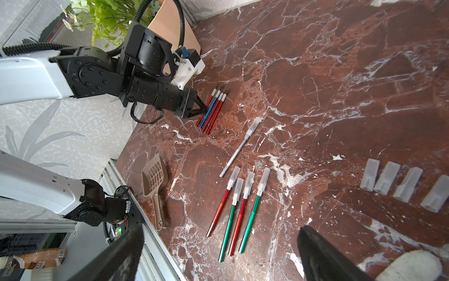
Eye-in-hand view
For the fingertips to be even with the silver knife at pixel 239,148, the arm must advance 9.4 in.
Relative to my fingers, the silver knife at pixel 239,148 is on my right.
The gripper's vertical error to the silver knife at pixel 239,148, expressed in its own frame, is 3.1 in down.
